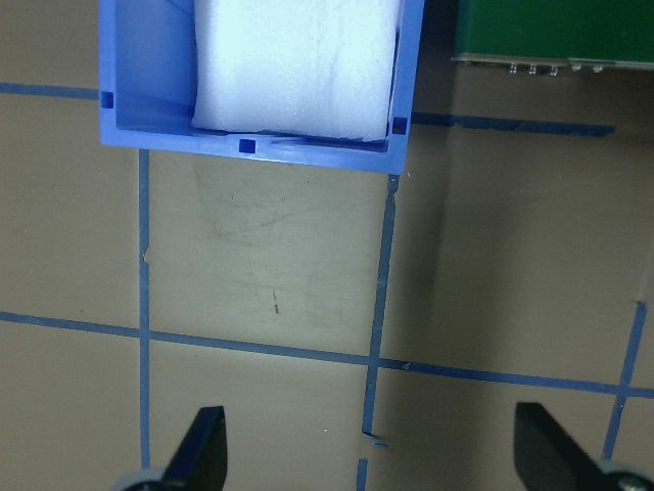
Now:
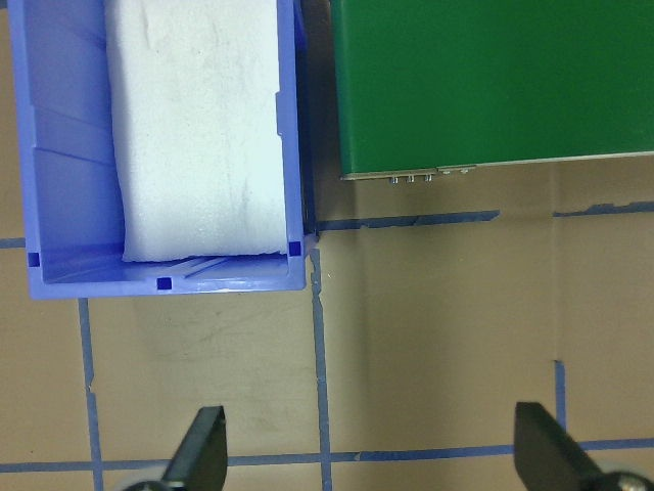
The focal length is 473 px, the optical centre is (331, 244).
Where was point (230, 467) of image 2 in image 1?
[276, 356]
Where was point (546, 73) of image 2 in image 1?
out of view
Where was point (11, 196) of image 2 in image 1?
[77, 40]
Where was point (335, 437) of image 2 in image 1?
[387, 343]
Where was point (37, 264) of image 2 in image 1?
[110, 106]
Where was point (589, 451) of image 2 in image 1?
[650, 399]
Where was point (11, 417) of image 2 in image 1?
[64, 274]
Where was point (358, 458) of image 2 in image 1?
[406, 368]
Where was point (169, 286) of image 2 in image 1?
[252, 150]
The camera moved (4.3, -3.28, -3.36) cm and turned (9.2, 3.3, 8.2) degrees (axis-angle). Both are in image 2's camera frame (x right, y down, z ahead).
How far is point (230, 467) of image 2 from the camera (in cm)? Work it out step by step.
In image 1: (276, 356)
Lens distortion: small
Without the rotation = (276, 356) rotated by (-9.2, -3.3, -8.2) degrees = (268, 450)
Shift in x = 268 − 230 = 38 px
Pixels from centre = 268 − 331 = -63 px
Depth = (focal length × move right − pixels from centre × move ahead) ÷ shift = (473 × 4.3 − (-63) × (-3.36)) ÷ 38 = (2033.9 − 211.68) ÷ 38 = 1822.22 ÷ 38 = 48.0 cm
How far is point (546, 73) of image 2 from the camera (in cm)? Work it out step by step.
In image 1: out of view, so can't triangulate
Estimated depth ≈ 38.8 cm
